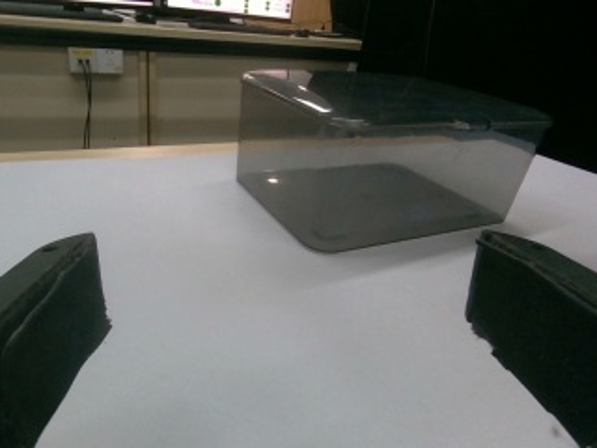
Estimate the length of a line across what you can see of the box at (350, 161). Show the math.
Actual span ≈ 25.6 cm
Edges: (237, 158), (528, 166)
Span in the image = √((528 − 237)² + (166 − 158)²) = 291 px
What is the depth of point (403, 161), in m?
0.286
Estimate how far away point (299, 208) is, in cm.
30.7
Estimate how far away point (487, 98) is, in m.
0.372
